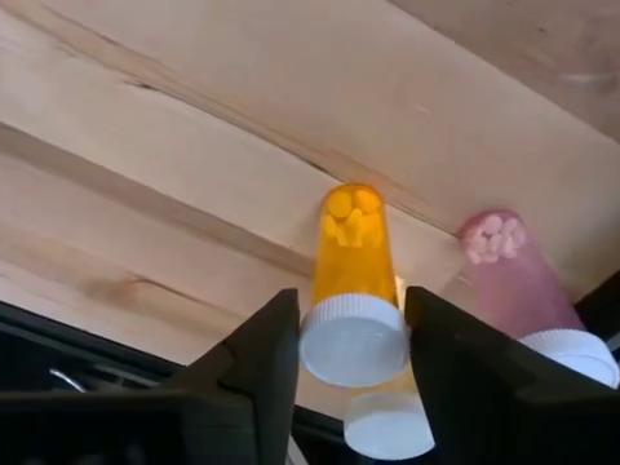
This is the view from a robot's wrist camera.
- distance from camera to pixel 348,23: 110 millimeters.
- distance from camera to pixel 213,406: 42 millimeters.
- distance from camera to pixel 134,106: 130 millimeters.
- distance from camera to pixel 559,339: 94 millimeters.
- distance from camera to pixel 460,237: 147 millimeters.
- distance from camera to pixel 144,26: 115 millimeters.
